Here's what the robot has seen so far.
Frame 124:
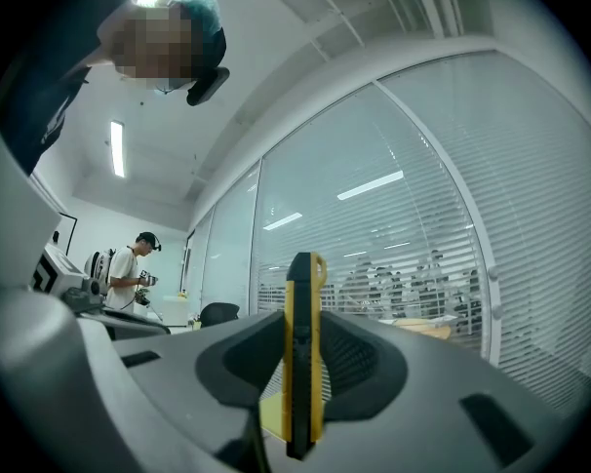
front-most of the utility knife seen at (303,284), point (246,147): The utility knife seen at (303,284).
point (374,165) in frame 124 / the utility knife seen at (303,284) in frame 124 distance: 0.63 meters.
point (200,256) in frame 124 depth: 1.90 meters.
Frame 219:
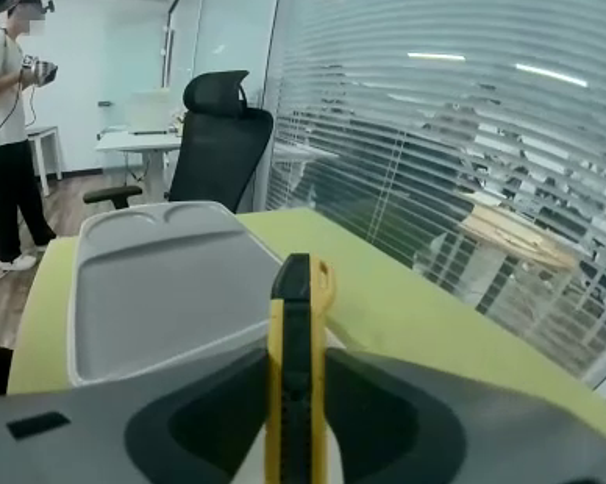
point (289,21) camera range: 0.58 meters.
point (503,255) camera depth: 0.33 meters.
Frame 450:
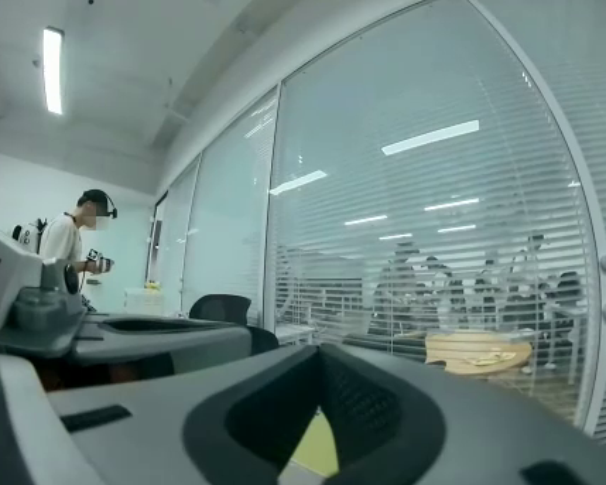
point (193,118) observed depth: 2.43 meters.
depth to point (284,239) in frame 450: 0.88 meters.
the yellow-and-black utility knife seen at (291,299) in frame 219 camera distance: 0.12 meters.
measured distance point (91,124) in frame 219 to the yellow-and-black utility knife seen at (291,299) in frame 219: 3.99 meters.
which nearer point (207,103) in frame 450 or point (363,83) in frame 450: Point (363,83) in frame 450.
